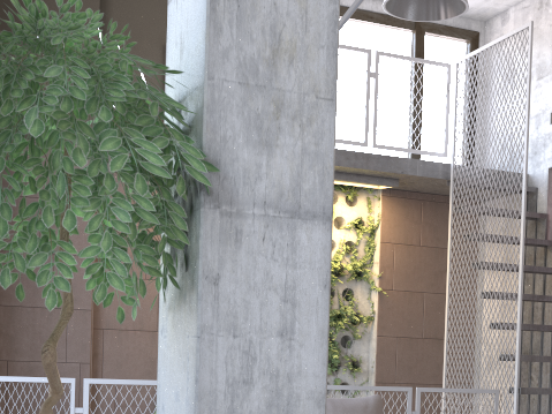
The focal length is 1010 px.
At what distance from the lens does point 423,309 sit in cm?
1098

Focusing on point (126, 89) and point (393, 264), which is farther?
point (393, 264)

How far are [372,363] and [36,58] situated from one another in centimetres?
808

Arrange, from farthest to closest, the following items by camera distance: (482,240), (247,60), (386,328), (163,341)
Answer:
(386,328), (482,240), (163,341), (247,60)

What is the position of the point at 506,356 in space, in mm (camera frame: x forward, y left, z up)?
(9046, -2101, -1343)

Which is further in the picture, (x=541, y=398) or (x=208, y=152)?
(x=541, y=398)

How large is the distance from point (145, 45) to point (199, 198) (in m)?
7.65

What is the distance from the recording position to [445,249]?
1117 cm

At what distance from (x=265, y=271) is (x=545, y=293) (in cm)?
769

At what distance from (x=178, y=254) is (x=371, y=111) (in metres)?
8.32

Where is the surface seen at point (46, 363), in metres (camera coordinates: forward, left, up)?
(2.89, 0.65, -0.44)

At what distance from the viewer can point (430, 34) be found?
11.7m

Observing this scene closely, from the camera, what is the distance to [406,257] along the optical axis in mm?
10991

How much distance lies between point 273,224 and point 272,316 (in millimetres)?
270

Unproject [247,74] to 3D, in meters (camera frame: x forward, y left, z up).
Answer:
(3.06, 0.08, 0.37)

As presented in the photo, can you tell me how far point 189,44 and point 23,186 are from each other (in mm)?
665

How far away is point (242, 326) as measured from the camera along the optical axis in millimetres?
2949

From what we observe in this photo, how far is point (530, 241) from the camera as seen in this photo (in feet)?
32.7

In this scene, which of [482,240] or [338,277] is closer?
[482,240]

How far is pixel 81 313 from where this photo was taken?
969cm

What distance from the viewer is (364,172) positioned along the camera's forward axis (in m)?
10.2

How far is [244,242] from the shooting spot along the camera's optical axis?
9.79 feet

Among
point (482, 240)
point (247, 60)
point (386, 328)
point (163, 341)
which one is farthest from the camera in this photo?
point (386, 328)
